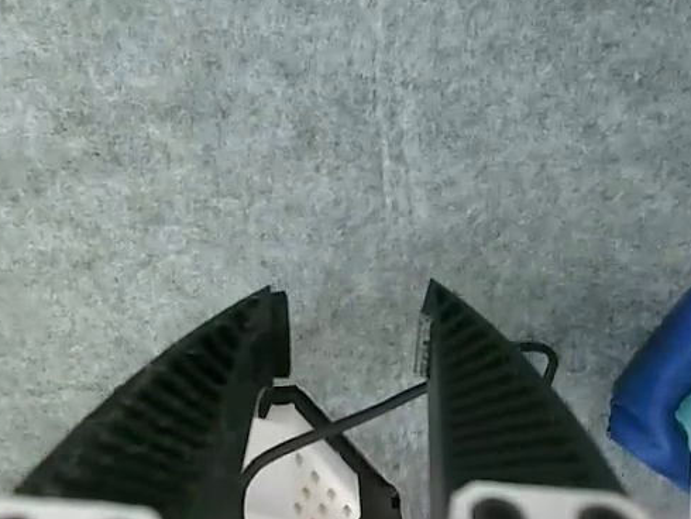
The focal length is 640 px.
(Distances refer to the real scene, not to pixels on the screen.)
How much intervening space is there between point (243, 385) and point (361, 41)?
133 millimetres

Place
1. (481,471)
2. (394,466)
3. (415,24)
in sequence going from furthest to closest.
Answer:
(394,466) → (415,24) → (481,471)

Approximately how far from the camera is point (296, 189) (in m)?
0.225

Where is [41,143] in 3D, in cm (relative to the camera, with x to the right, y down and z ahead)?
(-10.5, -4.0, 21.8)

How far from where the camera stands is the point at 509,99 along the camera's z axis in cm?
21.2

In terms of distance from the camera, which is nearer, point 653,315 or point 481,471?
point 481,471

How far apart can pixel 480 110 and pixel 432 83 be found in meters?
0.019

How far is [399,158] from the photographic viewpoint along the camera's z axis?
0.721 feet

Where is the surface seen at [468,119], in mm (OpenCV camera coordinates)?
(42, -47, 214)

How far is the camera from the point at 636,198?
225mm

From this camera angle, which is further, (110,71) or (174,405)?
(110,71)

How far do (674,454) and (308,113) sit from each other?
174 millimetres

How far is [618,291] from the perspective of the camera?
0.780 ft

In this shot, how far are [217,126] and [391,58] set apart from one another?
0.206 feet

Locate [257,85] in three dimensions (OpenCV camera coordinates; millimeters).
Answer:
(-29, -58, 210)

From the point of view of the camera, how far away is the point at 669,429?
229 millimetres

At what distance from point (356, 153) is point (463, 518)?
0.157 m

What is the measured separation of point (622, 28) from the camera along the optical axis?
0.203 m

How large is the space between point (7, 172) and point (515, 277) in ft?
0.608

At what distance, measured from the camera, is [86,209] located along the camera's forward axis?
0.229m

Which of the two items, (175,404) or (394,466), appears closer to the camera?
(175,404)

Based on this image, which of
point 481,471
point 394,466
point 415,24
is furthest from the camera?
point 394,466

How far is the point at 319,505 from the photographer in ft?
0.844
